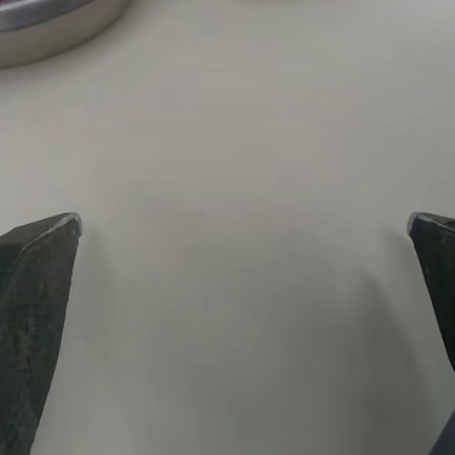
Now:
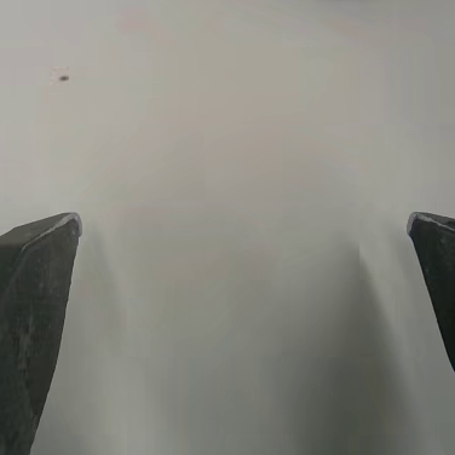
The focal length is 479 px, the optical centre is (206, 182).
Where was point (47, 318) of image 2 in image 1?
on the gripper
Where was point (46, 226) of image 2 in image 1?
on the gripper
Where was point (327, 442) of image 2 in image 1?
out of view
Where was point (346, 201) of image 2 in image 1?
hidden
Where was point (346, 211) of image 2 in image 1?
hidden
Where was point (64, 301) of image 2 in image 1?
on the gripper
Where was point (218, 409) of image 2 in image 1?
out of view
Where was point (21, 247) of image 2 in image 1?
on the gripper
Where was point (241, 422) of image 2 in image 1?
out of view
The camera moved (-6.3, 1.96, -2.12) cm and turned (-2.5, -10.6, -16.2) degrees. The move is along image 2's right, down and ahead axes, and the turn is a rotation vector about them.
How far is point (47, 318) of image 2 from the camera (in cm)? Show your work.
Match in image 1: it moves with the camera, so can't triangulate
Depth by eye ≈ 8.0 cm
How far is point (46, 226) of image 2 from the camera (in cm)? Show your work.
Match in image 1: it moves with the camera, so can't triangulate
Depth by eye ≈ 8.7 cm
